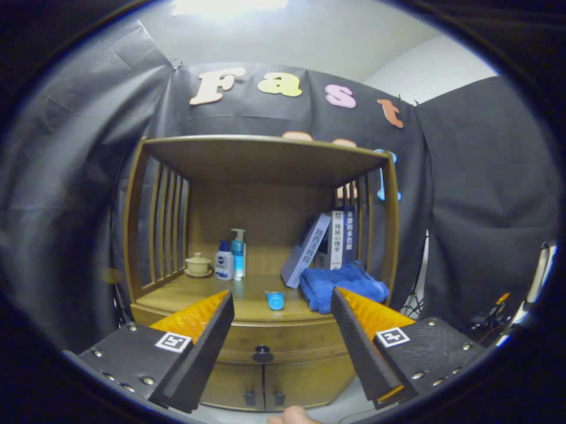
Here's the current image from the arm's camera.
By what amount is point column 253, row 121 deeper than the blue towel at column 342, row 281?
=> roughly 37.6 cm
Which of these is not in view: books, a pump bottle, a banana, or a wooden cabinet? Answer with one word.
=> Banana
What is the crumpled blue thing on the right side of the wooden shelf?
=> It is a piece of blue cloth that looks like a towel.
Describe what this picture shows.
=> A two-jawed gripper faces a wooden cabinet holding bottles, a lidded cup, books and a blue cloth, with dark sheets and colorful letters on the wall behind it.
